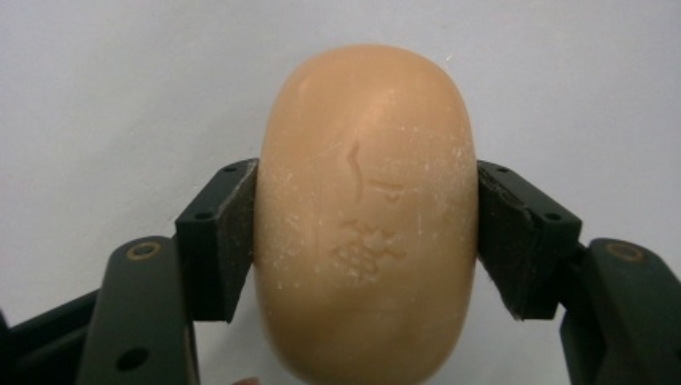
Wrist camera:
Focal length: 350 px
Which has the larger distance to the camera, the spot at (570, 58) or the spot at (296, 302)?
The spot at (570, 58)

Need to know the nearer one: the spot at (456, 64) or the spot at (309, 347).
The spot at (309, 347)

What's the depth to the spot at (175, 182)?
134 millimeters

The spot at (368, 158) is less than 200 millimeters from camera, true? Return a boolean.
True

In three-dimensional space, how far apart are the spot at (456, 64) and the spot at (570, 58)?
50 millimeters

